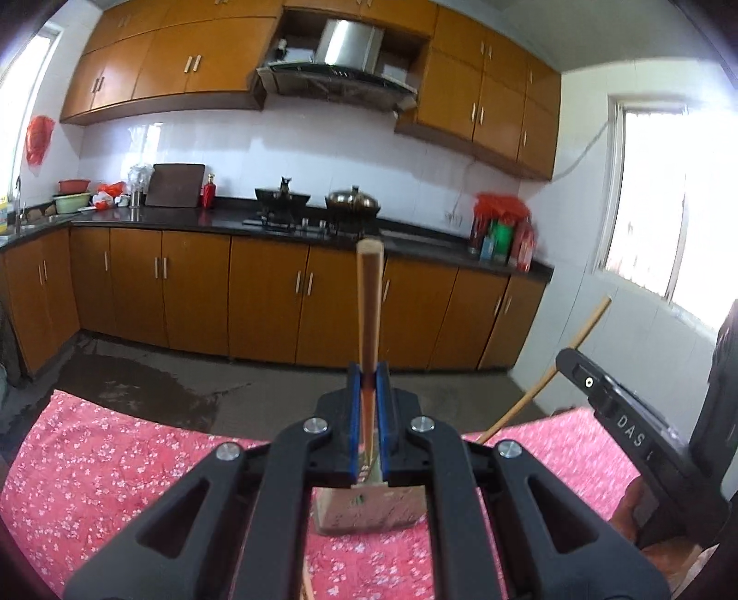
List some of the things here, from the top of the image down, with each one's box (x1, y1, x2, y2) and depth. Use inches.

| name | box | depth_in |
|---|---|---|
| range hood | [257, 19, 417, 113] | 41.4 |
| dark cutting board | [145, 163, 205, 208] | 55.5 |
| red bottle | [202, 174, 216, 209] | 58.7 |
| silver pot | [325, 186, 381, 216] | 56.0 |
| black wok | [255, 188, 310, 212] | 51.9 |
| red plastic bag | [474, 192, 530, 224] | 71.0 |
| gas stove | [242, 212, 380, 240] | 55.3 |
| red bottle | [510, 219, 536, 272] | 65.4 |

